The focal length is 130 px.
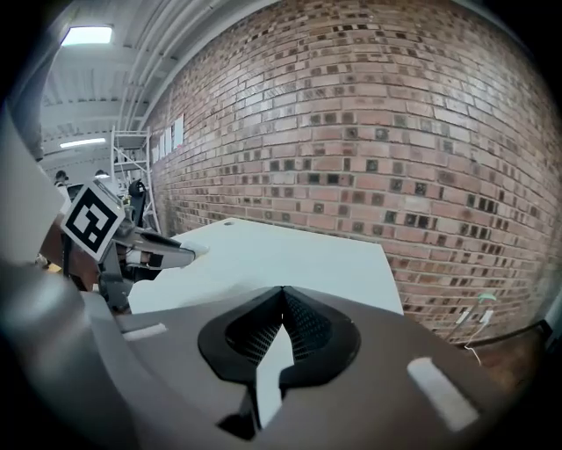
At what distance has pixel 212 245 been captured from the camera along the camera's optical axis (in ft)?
1.47

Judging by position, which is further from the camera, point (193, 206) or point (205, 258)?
point (193, 206)

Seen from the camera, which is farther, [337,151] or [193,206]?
[193,206]

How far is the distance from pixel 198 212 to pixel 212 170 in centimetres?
40.7

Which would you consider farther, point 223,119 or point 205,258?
point 223,119

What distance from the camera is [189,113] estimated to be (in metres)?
0.79

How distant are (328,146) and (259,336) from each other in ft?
1.87

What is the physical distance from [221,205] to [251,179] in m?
0.31

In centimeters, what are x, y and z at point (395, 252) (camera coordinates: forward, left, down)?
(43.4, -45.9, 12.3)

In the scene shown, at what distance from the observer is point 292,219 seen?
2.022 feet

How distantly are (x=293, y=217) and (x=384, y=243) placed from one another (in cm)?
40.4

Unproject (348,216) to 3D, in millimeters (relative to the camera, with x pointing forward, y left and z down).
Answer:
(497, -263, -23)

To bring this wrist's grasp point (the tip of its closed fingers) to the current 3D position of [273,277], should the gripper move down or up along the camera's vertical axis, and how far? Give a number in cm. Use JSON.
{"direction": "down", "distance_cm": 7.8}

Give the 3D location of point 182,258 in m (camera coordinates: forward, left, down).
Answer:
(0.172, 0.155, 0.056)

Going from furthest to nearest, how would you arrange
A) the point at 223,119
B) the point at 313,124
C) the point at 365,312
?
the point at 223,119 → the point at 313,124 → the point at 365,312

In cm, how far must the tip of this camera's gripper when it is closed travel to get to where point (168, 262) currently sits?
16.4

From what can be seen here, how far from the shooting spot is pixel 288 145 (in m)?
0.53

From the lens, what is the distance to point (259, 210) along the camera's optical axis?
2.277 ft

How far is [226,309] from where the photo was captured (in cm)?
6.7

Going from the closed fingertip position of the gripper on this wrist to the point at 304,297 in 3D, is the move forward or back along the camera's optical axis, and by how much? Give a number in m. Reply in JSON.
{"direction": "back", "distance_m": 0.022}

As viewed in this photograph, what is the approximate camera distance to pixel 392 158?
36.5cm

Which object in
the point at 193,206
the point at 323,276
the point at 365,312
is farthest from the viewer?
the point at 193,206

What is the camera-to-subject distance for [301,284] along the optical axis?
10.89 inches

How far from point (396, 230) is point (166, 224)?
2.42 metres

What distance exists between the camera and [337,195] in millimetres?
496

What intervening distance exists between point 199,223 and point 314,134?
3.542 feet

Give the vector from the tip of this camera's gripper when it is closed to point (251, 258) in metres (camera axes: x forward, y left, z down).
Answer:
(0.269, 0.084, 0.054)
